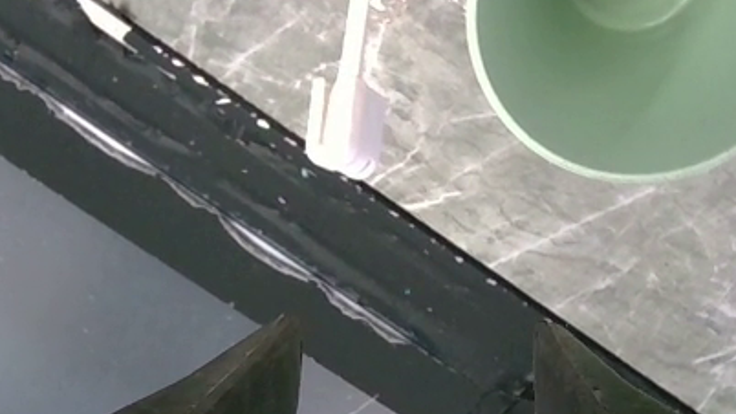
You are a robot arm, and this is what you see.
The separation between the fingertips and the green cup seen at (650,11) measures 206 mm.
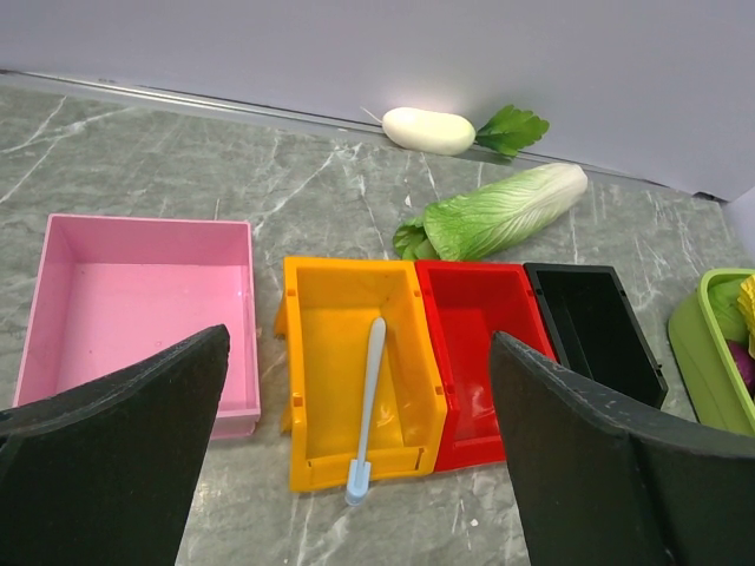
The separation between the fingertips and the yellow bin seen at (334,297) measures 293 mm.
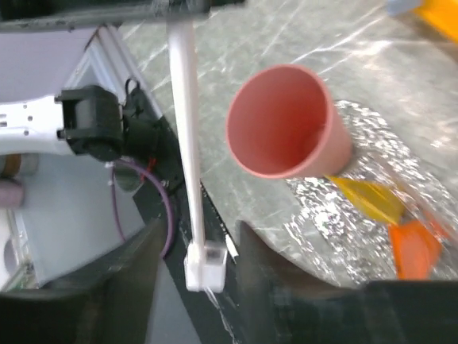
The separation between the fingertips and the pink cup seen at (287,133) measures 210 mm.
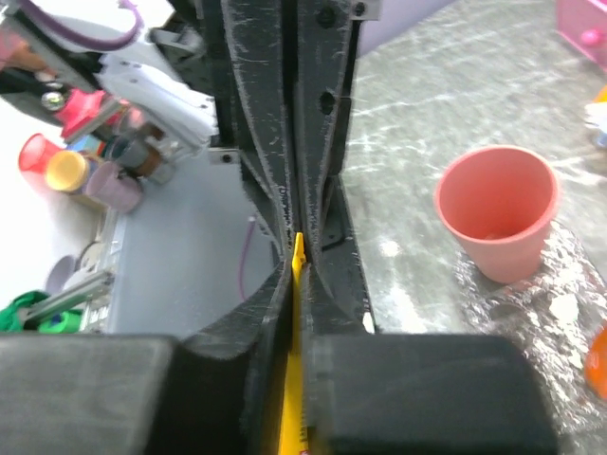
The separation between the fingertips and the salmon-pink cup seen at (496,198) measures 268 mm.
